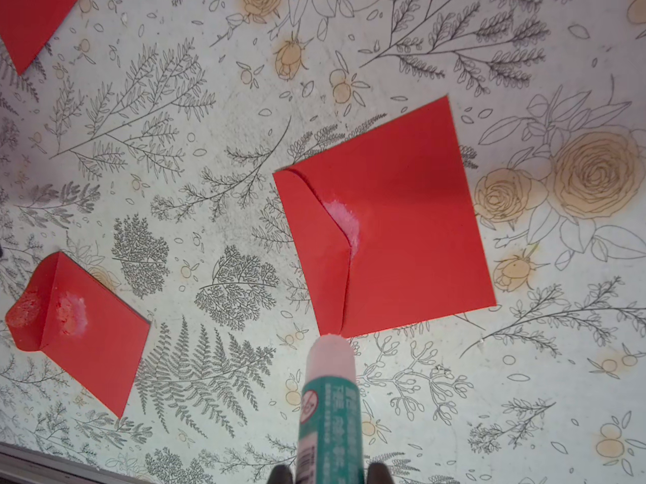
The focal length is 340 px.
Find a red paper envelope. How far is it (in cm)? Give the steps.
Location: (376, 199)
Endpoints: (295, 243), (472, 201)
Apparent size = √((472 − 295)² + (243 − 201)²) = 182 px
True size ≈ 10.3 cm
Distance = focal length × true size ÷ apparent size = 340 × 10.3 ÷ 182 = 19.2 cm
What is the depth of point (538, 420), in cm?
18.7
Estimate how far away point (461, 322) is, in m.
0.191
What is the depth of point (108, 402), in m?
0.309
